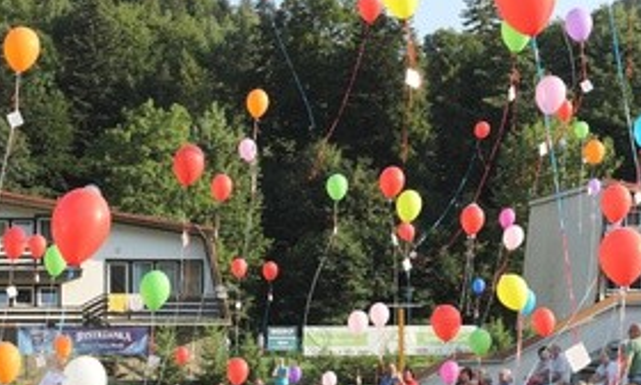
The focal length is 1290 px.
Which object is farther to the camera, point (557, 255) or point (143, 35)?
point (143, 35)

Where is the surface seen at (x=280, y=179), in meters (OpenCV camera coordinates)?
(-1.81, -0.56, 57.86)

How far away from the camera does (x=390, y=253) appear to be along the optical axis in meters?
52.0

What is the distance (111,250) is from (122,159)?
1573cm

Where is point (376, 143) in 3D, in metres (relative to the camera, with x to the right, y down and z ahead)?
(2.55, -2.26, 59.98)

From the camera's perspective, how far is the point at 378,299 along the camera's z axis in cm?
5269

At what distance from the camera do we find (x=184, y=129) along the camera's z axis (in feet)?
191

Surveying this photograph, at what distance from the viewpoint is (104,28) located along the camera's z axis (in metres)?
70.8

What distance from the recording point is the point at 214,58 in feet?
240

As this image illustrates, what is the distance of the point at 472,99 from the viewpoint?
6129 cm

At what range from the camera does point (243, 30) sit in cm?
7465

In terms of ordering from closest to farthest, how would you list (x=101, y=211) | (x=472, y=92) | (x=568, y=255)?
(x=101, y=211)
(x=568, y=255)
(x=472, y=92)

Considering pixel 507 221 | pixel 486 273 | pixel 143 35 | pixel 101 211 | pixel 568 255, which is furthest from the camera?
pixel 143 35

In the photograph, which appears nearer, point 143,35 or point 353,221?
point 353,221

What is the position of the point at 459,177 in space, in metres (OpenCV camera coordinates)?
(6.29, -0.66, 59.81)

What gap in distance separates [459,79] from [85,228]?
53.7 meters

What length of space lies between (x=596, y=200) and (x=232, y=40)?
167 feet

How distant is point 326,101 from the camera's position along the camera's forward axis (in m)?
60.4

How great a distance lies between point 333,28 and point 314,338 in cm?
2506

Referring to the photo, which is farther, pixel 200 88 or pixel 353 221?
pixel 200 88

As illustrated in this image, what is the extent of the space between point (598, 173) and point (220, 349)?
2248 cm

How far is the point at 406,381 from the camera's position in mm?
18045

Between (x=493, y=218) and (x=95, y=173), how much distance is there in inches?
771
